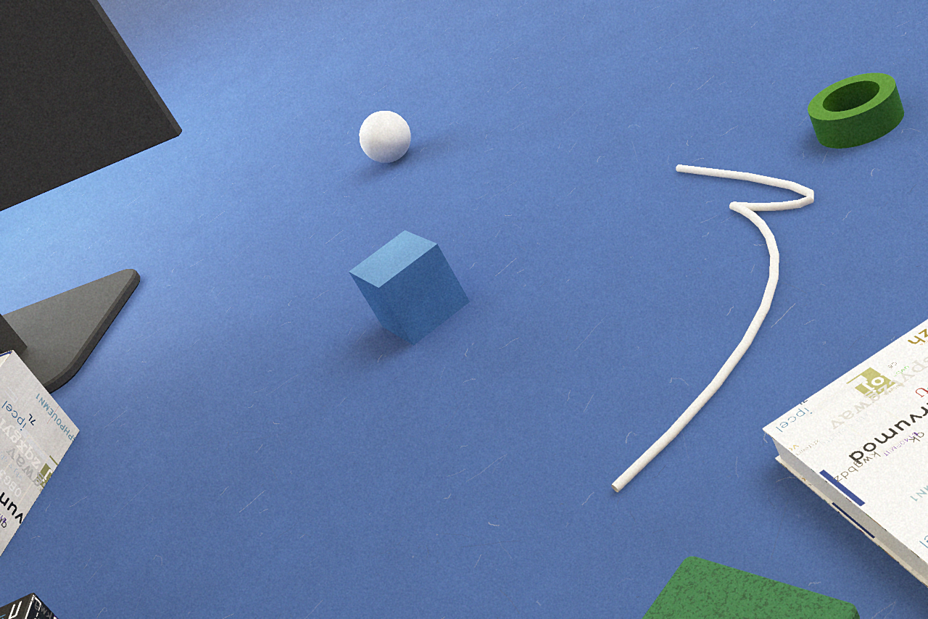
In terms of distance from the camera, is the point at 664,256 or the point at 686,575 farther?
the point at 664,256

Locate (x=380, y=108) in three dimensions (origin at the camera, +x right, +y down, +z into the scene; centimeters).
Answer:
(-7.9, -19.2, 108.9)

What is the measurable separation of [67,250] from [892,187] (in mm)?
869

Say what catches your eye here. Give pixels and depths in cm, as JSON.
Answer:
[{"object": "ball", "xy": [385, 136], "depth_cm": 92.9}]

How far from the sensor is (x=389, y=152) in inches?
36.85

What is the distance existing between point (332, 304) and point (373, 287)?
115mm

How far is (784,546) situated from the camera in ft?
1.424

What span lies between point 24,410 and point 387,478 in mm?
312

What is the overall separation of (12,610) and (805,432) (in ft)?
1.189

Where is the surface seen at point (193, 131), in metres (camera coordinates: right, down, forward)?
(-0.318, -0.209, 1.344)

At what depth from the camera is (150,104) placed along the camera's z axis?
0.818 metres

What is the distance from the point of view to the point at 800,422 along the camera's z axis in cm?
45.7

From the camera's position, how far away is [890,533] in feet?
1.290

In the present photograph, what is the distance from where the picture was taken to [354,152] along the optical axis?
3.354 feet

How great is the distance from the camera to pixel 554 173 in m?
0.794

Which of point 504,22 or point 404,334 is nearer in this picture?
point 404,334

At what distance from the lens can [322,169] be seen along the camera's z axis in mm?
1026

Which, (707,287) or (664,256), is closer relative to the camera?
(707,287)
